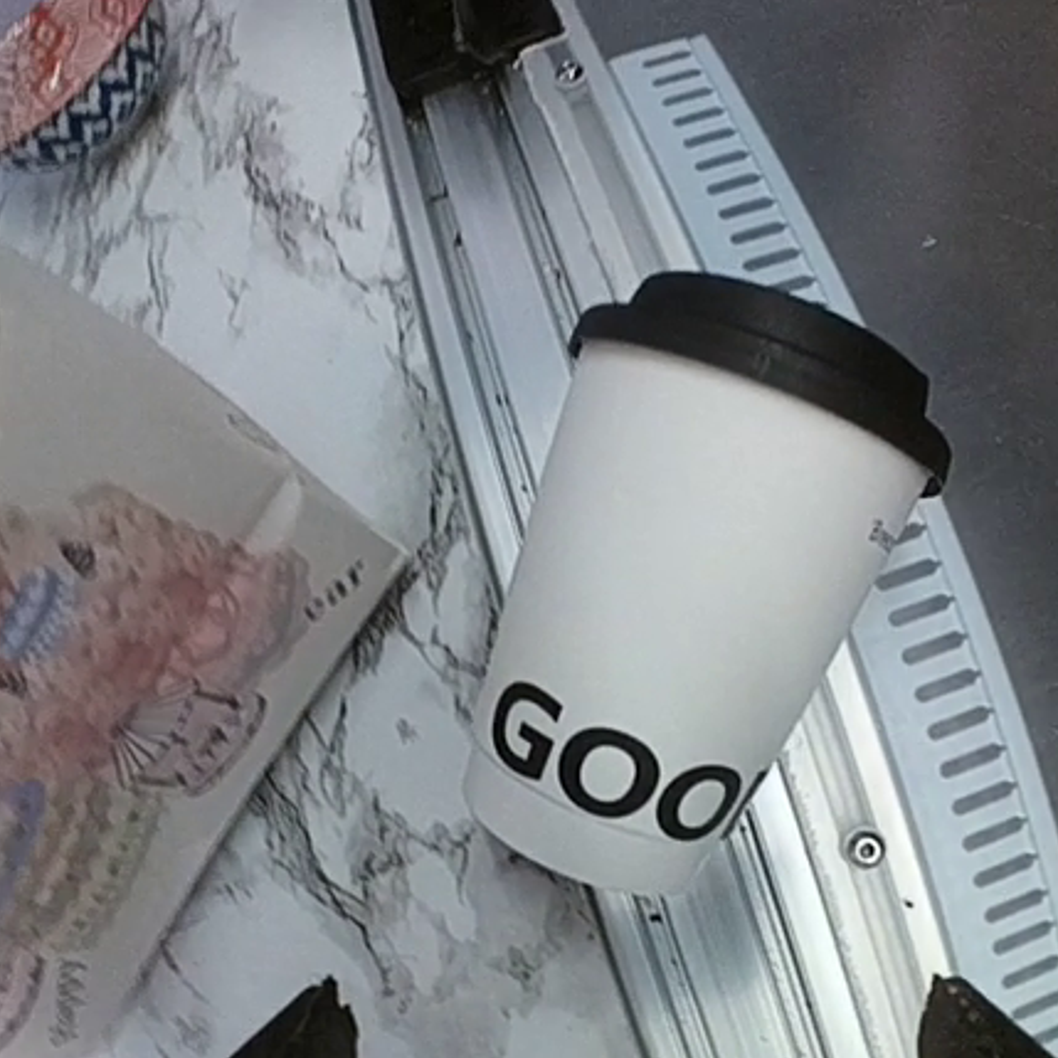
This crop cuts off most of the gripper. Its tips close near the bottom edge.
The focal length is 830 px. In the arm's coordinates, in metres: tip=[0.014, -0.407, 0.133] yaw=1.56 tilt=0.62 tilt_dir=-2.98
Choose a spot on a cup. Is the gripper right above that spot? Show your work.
Cup: pixel (746, 450)
Where the gripper would land: (693, 881)
Gap right in the picture ≈ 0.016 m
Gap up in the picture ≈ 0.085 m
Picture right, in the arm's axes = (cos(yaw), sin(yaw)) = (cos(1.56), sin(1.56)) = (0.011, 1.000)
Picture up, in the arm's axes = (-sin(yaw), cos(yaw)) = (-1.000, 0.011)
Move = gap right × picture right + gap up × picture up = 0.016 × (0.011, 1.000) + 0.085 × (-1.000, 0.011) = (-0.085, 0.017) m
Target = tip + move = (0.014, -0.407) + (-0.085, 0.017) = (-0.071, -0.390) m
Length of the move = √((-0.085)² + 0.017²) = 0.087 m
Lined up (within 0.02 m)? 0.087 ≥ 0.02, so no
